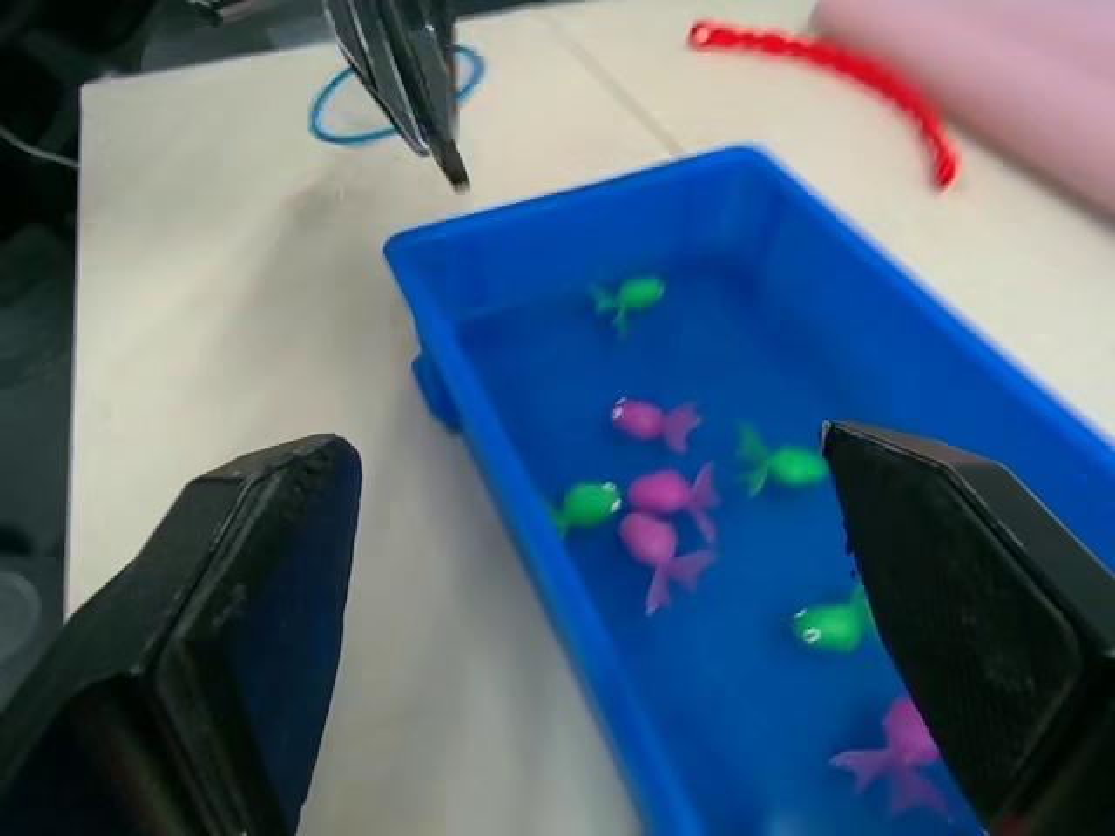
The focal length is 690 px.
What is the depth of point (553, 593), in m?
0.196
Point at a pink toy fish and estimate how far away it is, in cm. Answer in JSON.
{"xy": [640, 418], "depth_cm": 30.1}
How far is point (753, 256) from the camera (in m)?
0.360
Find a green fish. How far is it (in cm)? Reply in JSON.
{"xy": [640, 291], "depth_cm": 35.2}
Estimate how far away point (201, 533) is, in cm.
6.5
